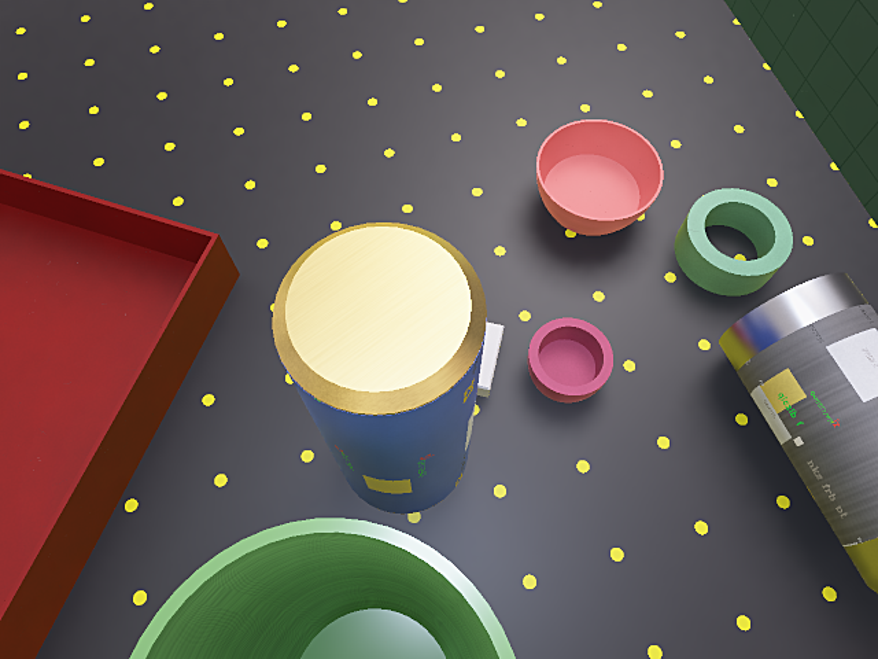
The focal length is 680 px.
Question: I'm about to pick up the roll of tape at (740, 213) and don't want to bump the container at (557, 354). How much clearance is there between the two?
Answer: About 6 centimeters

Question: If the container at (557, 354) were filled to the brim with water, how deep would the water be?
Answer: About 1 centimeter

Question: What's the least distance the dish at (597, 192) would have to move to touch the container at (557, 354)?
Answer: About 5 centimeters

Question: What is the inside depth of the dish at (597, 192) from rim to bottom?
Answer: About 2 centimeters

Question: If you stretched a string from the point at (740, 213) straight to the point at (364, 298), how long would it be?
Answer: About 23 centimeters

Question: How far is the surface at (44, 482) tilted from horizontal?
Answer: About 0 deg

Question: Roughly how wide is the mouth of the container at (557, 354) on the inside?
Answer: About 3 centimeters

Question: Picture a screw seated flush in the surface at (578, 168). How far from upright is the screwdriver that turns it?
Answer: About 0 deg

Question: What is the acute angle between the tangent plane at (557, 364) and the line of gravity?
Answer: About 90 deg

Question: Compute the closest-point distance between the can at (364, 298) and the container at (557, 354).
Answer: About 4 centimeters

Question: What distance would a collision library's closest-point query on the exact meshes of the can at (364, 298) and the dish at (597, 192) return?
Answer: About 10 centimeters

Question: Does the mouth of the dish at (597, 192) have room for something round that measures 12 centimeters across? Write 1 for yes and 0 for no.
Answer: 0

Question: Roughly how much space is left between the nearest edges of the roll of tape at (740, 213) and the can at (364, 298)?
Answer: About 13 centimeters

